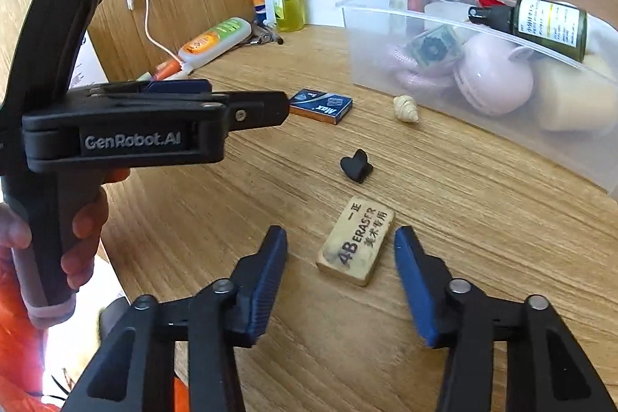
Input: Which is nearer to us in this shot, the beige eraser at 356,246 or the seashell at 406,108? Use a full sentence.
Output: In the comparison between the beige eraser at 356,246 and the seashell at 406,108, the closer to the camera is the beige eraser.
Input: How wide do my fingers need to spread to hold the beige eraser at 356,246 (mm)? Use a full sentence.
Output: Width-wise, the beige eraser at 356,246 comes in at 24mm.
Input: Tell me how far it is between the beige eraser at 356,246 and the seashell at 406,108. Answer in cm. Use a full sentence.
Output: The direct distance between the beige eraser at 356,246 and the seashell at 406,108 works out to 10.7cm.
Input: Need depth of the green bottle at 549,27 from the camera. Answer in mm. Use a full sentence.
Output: The green bottle at 549,27 sits 118mm from the camera.
